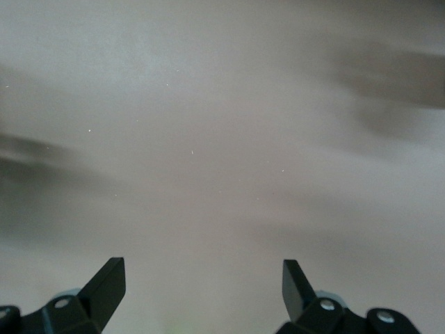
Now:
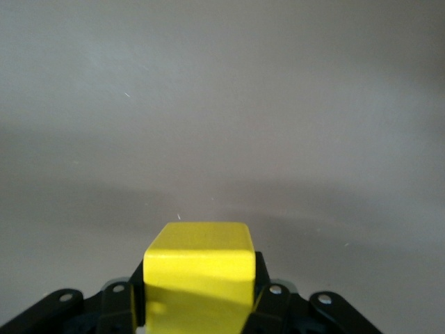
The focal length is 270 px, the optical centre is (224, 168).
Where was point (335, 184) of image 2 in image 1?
[276, 135]
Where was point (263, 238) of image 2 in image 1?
[237, 164]
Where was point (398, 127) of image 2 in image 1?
[309, 105]
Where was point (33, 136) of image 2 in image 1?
[115, 105]
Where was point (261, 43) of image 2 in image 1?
[238, 59]
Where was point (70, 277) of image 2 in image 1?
[131, 185]
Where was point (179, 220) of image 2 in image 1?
[192, 153]
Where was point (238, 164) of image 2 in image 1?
[225, 123]
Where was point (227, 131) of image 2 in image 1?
[219, 105]
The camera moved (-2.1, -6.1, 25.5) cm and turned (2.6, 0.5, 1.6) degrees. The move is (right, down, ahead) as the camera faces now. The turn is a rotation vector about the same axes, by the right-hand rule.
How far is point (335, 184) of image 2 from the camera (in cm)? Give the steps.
Match in image 1: (276, 135)
Lens distortion: small
With the camera's turn undone = (276, 135) rotated by (-2.6, -0.5, -1.6) degrees = (273, 146)
Disparity in x = 273 - 335 = -62 px
Pixels from centre = 273 - 224 = 49 px
Depth = (focal length * move right - pixels from centre * move ahead) / disparity = (270 * (-2.1) - 49 * 25.5) / (-62) = (-567 - 1249.5) / (-62) = -1816.5 / (-62) = 29.3 cm
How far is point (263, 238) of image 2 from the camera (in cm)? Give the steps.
Match in image 1: (237, 164)
Lens distortion: small
With the camera's turn undone = (237, 164) rotated by (-2.6, -0.5, -1.6) degrees = (235, 176)
Disparity in y = 176 - 238 = -62 px
Pixels from centre = 176 - 168 = 8 px
Depth = (focal length * move down - pixels from centre * move ahead) / disparity = (270 * (-6.1) - 8 * 25.5) / (-62) = (-1647 - 204) / (-62) = -1851 / (-62) = 29.9 cm
